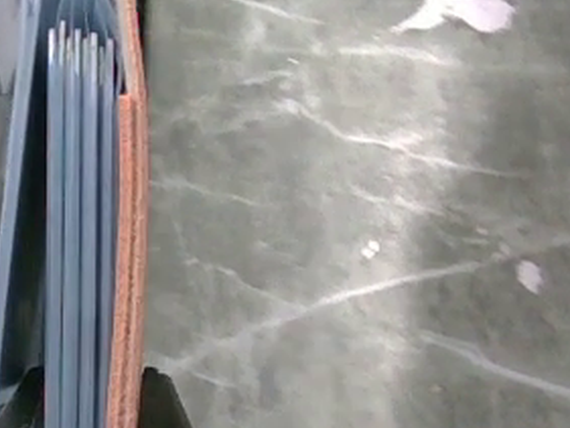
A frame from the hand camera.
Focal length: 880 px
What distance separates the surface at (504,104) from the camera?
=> approx. 26.0 cm
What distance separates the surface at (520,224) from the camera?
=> approx. 24.7 cm
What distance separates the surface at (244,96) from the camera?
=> approx. 31.1 cm
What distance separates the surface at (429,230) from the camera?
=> approx. 26.0 cm
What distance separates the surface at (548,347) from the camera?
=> approx. 23.4 cm
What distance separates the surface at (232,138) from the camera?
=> approx. 30.8 cm
